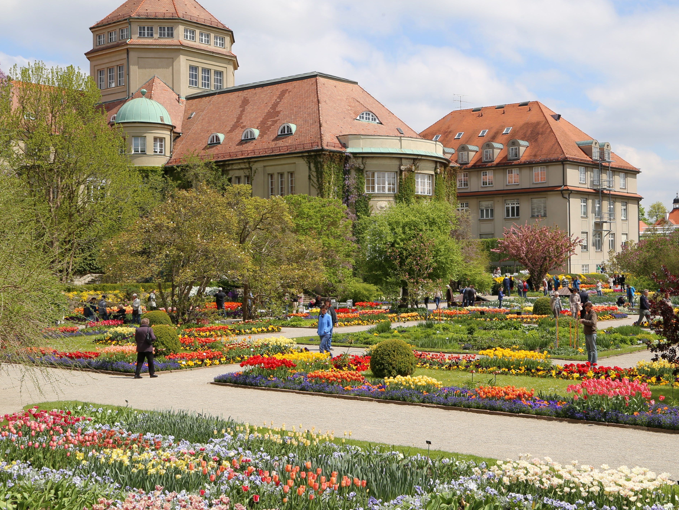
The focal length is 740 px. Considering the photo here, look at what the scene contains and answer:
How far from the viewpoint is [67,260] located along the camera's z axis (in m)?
16.9

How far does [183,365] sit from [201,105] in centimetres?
4412

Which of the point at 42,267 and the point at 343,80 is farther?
the point at 343,80

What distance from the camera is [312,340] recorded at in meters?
24.2

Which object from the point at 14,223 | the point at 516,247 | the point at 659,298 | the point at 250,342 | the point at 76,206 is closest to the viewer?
the point at 14,223

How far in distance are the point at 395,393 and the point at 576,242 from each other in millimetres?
39451

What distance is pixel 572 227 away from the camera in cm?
6553

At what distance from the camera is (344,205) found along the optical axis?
4530cm

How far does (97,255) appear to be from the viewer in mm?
35712

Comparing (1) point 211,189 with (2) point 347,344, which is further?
(1) point 211,189

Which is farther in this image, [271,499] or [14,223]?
[14,223]

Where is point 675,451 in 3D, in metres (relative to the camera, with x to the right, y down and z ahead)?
(4.73, 2.75, 10.28)

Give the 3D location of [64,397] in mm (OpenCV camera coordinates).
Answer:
(-5531, 2854, 15000)

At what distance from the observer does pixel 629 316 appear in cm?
3489

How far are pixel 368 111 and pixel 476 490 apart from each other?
46.9 metres

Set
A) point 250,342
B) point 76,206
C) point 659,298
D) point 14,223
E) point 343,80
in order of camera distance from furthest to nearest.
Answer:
1. point 343,80
2. point 76,206
3. point 250,342
4. point 659,298
5. point 14,223

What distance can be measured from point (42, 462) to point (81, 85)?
35.7m

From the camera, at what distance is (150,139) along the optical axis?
182ft

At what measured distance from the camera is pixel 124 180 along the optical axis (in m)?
41.2

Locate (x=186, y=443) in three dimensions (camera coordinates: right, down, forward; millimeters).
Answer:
(-1936, 2380, 9415)

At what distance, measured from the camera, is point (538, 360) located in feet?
59.0

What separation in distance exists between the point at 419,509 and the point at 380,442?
3.78m

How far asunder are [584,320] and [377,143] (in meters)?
33.1
